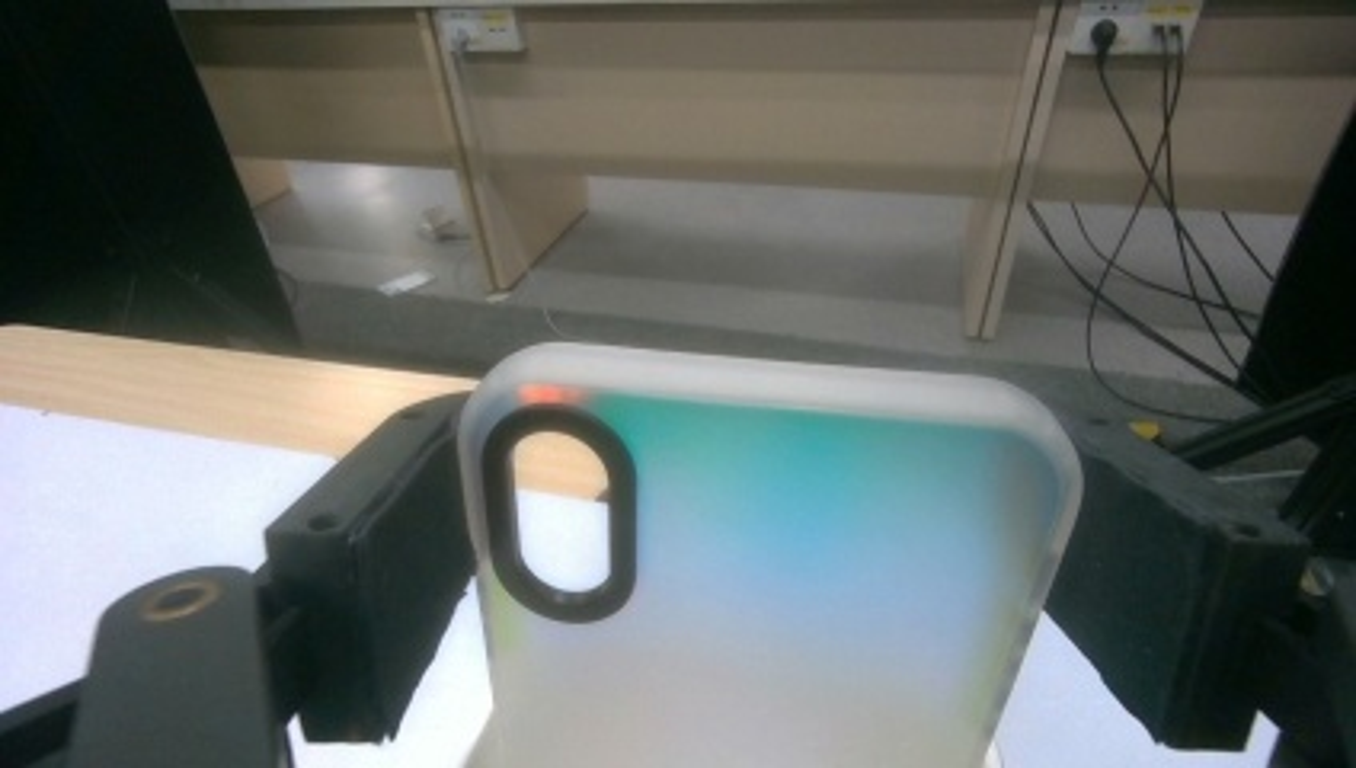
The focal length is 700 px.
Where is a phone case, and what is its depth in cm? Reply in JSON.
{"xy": [845, 500], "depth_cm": 7.9}
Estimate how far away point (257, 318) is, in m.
1.367
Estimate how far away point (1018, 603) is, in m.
0.083
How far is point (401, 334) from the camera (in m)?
1.678
